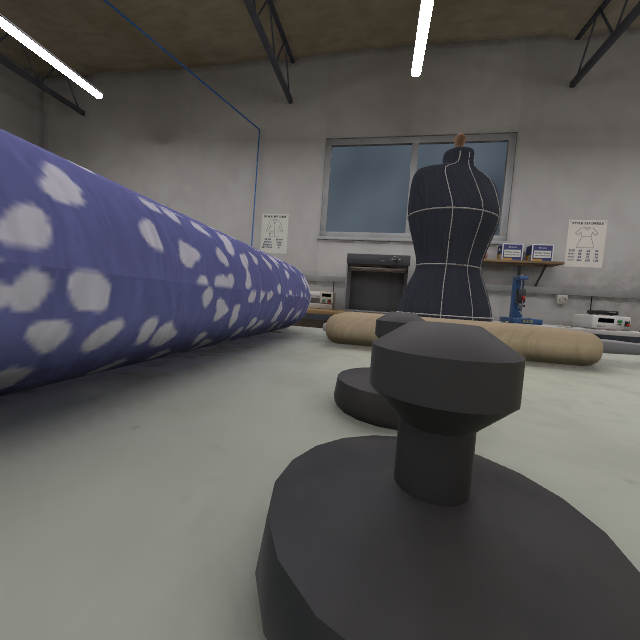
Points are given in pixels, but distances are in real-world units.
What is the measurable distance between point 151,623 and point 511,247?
3.249 meters

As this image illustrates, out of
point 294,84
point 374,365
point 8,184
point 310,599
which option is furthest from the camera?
point 294,84

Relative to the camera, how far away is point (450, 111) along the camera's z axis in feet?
9.502

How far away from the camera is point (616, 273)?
106.36 inches

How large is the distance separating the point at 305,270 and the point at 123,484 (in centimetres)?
318.5

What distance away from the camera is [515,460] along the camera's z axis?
5.55 inches

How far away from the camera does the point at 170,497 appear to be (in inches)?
3.92

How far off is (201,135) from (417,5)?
7.767 feet

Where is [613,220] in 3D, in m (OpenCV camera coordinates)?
(2.600, -0.882, 2.687)

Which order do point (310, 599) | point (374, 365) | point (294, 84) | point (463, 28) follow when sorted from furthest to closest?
point (294, 84) → point (463, 28) → point (374, 365) → point (310, 599)

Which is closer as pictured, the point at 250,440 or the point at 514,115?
the point at 250,440

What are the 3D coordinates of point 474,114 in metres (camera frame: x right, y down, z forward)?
(1.456, -1.936, 2.858)

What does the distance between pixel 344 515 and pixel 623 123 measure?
4.081 meters

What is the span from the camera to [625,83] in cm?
262.5

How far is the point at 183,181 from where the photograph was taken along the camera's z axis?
3455 mm

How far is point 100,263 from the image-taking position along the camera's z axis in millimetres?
165

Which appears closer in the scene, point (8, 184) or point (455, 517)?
point (455, 517)

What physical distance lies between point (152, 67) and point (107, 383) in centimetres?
465.6

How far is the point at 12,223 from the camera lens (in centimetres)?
12.6

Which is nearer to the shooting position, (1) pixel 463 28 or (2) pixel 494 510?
(2) pixel 494 510

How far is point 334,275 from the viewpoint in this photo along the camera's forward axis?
3.178 meters

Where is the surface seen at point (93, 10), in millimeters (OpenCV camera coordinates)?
(-2021, -2762, 2707)

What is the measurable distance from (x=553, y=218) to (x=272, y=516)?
3589 millimetres
